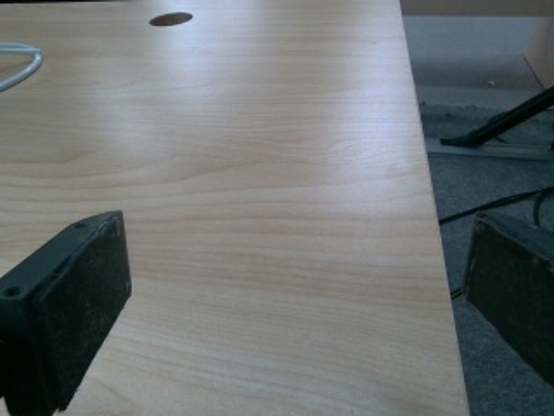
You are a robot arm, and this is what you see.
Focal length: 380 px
Q: Work out how far the spot at pixel (319, 352) is from the spot at pixel (186, 188). I need it in millimeters. Leave out the unit.
A: 111
Q: How far into the scene is the spot at pixel (296, 226), counting from the camera? I need it in millimeters. Leave out the unit.
A: 175
Q: Tell me the distance between the spot at pixel (296, 226) and the spot at pixel (37, 108). I need it in millimeters. Leave out the unit.
A: 232
